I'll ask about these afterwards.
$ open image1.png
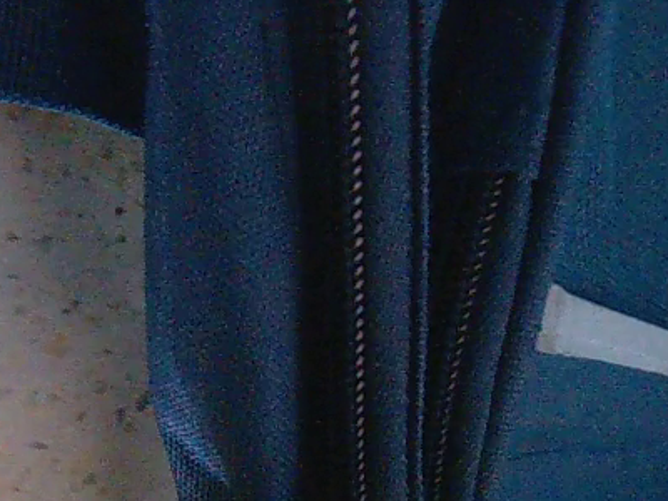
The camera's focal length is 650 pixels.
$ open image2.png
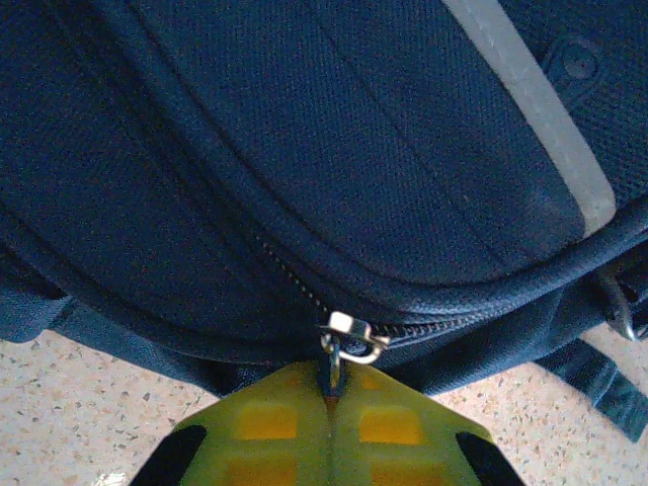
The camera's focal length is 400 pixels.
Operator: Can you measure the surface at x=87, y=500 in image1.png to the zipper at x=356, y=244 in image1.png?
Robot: 8.4 cm.
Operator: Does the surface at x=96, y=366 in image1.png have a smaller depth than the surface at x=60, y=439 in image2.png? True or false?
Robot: True.
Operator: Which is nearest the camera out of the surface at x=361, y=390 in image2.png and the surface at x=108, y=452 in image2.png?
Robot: The surface at x=361, y=390 in image2.png.
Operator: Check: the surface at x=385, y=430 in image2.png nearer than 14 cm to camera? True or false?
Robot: True.
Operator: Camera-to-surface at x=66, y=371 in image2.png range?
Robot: 16.2 cm.
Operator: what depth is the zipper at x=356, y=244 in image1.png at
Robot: 9.1 cm.
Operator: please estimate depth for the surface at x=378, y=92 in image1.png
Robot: 8.7 cm.
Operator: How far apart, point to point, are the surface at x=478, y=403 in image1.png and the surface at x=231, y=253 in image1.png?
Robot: 7.5 cm.
